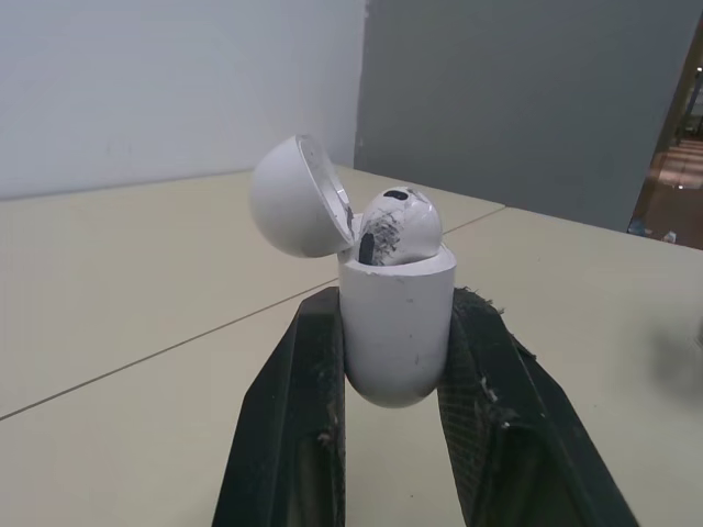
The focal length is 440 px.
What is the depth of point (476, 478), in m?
0.065
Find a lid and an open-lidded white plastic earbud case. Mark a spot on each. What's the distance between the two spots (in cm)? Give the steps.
Lid: at (299, 202), depth: about 6.9 cm
Open-lidded white plastic earbud case: at (397, 306), depth: about 7.0 cm
Offset across the image: about 2.3 cm
Depth offset = 7.0 - 6.9 = 0.1 cm
Straight-line distance = sqrt(offset across the image^2 + depth offset^2) = sqrt(2.3^2 + 0.1^2) = 2.3 cm
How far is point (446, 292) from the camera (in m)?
0.072
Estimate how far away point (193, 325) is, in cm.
28.2
